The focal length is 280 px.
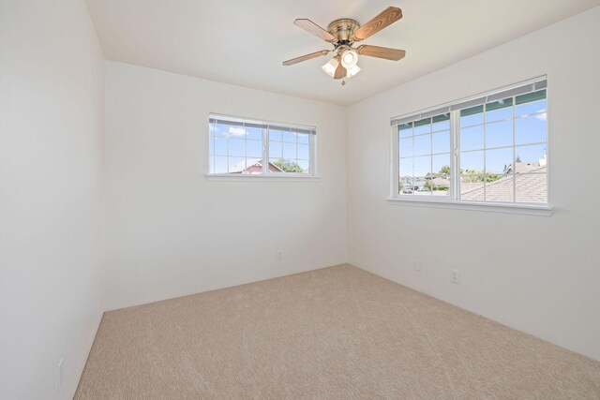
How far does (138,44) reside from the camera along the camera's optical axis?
234cm

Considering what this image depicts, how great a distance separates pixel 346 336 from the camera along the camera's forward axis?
2199 mm

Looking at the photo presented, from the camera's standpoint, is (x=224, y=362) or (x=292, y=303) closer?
(x=224, y=362)

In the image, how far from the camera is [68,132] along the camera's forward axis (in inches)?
59.2

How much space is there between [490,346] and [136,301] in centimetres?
315

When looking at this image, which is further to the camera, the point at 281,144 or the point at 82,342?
the point at 281,144

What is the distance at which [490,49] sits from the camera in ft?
7.97

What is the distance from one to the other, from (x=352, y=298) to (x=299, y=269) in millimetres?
1025

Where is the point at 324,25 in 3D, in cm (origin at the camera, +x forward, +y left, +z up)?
(207, -19, 131)

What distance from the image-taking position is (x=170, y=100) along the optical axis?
9.54 feet

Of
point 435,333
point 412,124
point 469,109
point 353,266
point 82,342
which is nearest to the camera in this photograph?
point 82,342

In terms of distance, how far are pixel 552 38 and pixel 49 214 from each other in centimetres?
339

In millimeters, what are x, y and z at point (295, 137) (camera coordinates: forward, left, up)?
(3811, 58, 868)

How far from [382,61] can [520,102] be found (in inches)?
48.7

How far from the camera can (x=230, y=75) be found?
2.97 m

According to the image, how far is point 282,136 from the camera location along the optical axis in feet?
12.1

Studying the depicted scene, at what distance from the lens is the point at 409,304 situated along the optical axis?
9.11ft

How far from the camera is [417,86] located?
3096 millimetres

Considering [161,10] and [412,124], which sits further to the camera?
[412,124]

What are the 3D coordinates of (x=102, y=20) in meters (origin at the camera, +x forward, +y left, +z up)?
(2.02, 1.45, 1.32)

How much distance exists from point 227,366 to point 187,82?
9.02ft

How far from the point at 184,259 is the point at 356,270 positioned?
7.44 ft

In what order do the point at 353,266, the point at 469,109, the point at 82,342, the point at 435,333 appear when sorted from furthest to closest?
the point at 353,266 → the point at 469,109 → the point at 435,333 → the point at 82,342
